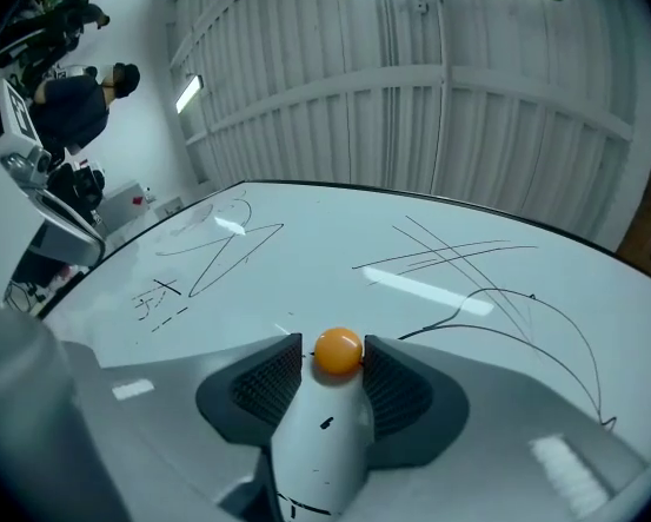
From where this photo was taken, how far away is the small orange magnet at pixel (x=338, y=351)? 4.4 inches
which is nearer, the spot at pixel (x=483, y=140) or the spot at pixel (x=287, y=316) The spot at pixel (x=287, y=316)
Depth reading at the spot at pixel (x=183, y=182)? 118.7 inches
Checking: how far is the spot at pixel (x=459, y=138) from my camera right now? 34.9 inches
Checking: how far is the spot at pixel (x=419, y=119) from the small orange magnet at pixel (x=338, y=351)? 59.7 inches
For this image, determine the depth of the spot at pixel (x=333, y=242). 8.1 inches
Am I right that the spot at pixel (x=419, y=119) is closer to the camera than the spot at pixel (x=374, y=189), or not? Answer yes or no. No
